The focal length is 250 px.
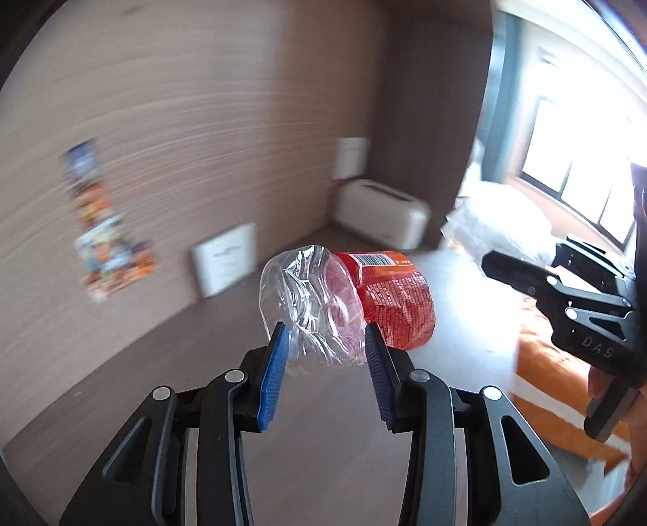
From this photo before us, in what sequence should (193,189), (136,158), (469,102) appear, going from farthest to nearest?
(469,102) > (193,189) > (136,158)

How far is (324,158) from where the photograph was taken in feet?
1.340

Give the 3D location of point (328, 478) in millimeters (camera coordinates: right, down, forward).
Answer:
(5, 195, 175)

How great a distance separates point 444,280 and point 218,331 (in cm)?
40.2

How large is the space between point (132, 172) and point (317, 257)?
205mm

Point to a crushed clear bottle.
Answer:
[344, 302]

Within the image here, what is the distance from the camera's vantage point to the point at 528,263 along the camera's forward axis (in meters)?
0.115

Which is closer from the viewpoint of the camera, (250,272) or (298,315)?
(298,315)

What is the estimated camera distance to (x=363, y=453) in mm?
198

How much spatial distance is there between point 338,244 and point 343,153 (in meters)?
0.179

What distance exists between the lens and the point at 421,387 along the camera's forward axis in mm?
62

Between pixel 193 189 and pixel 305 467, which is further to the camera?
pixel 193 189

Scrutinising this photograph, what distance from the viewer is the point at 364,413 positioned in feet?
0.772

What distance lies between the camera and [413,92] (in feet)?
1.301

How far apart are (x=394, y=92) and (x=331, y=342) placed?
54.3 centimetres

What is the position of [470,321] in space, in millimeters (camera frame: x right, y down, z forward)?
(249, 83, 361)

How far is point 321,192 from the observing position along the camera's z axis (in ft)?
1.491

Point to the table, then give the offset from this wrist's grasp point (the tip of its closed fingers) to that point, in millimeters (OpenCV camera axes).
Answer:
(307, 457), offset (-15, 145, 61)

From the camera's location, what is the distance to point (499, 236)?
13.0cm
